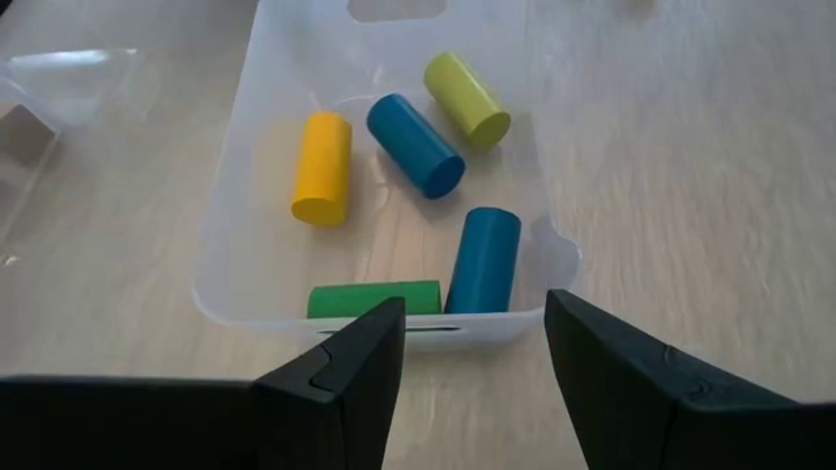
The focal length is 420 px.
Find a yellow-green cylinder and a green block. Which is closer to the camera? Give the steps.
Yellow-green cylinder: pixel (460, 92), depth ≈ 24.3 cm
Green block: pixel (335, 300), depth ≈ 18.9 cm
Compare the depths: 18.9 < 24.3
Answer: green block
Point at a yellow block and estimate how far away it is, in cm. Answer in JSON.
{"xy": [320, 193], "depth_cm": 22.0}
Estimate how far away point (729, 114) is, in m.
0.260
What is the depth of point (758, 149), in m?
0.247
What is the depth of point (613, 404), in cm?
7.3
